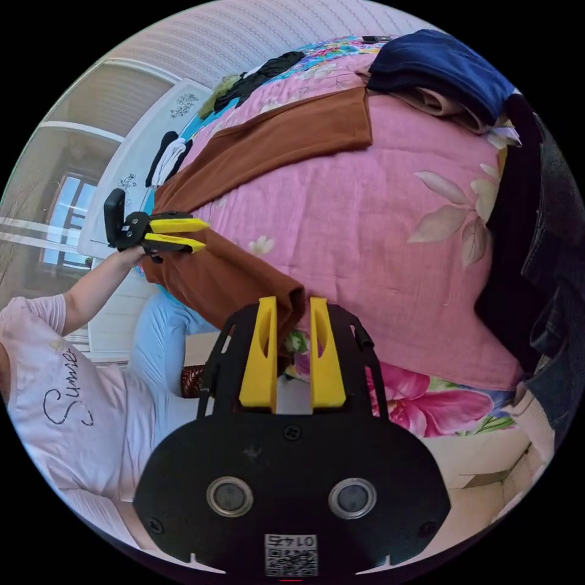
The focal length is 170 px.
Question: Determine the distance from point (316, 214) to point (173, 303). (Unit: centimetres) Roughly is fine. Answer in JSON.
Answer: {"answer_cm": 60}

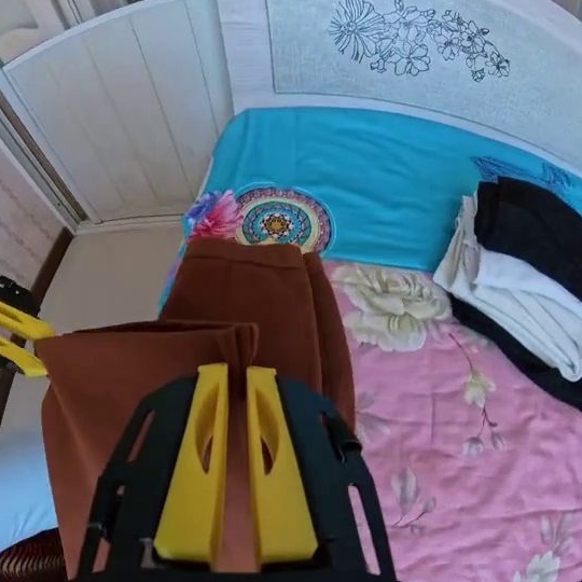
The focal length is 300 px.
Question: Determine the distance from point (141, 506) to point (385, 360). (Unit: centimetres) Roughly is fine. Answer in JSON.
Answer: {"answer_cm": 38}

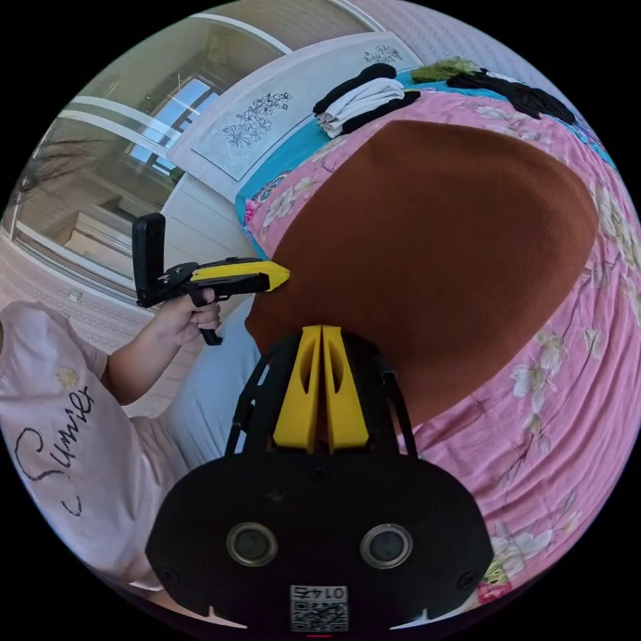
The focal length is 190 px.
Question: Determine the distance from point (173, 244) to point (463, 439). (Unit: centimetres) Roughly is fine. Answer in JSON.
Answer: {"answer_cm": 144}

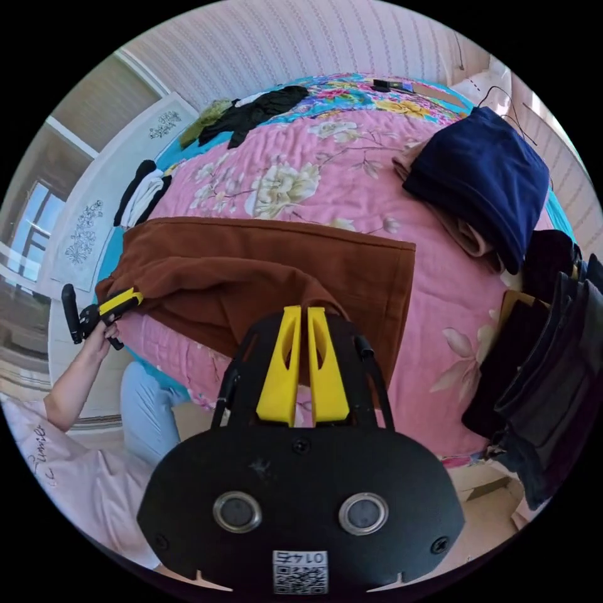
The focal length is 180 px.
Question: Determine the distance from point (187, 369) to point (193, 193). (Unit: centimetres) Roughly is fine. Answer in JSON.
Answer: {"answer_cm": 49}

